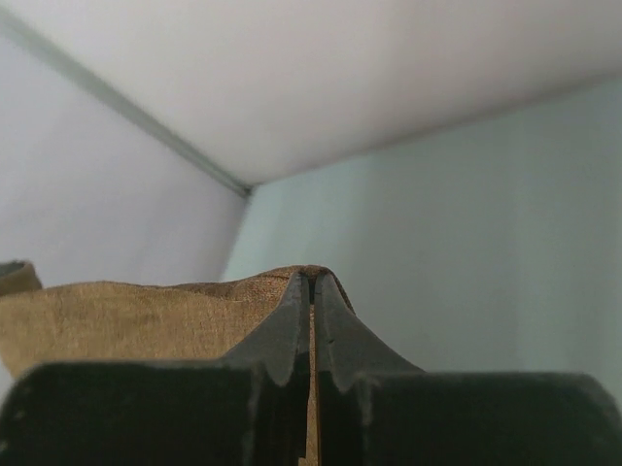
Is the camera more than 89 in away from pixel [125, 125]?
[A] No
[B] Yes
A
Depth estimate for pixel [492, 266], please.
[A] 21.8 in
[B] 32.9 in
A
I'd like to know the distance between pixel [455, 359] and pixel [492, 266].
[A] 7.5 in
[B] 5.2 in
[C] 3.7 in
B
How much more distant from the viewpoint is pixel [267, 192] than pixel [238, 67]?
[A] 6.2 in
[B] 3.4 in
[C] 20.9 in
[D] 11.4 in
D
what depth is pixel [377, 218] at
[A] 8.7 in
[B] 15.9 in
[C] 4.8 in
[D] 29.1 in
D
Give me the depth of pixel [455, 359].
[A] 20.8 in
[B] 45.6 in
A
